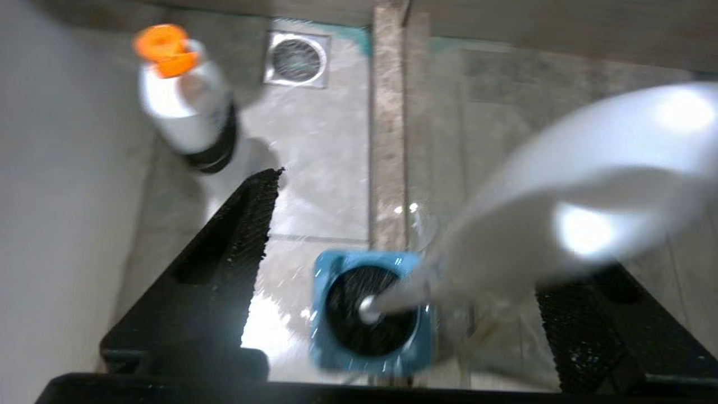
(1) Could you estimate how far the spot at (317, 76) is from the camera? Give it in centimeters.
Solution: 56.9 cm from the camera.
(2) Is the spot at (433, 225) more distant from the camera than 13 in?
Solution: Yes
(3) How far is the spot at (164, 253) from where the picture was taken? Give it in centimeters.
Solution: Around 46.1 cm.
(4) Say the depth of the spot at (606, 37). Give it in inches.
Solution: Somewhere near 23.1 in.
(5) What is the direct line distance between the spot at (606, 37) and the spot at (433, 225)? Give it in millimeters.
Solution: Around 446 mm, point to point.
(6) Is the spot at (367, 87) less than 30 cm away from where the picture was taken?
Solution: No
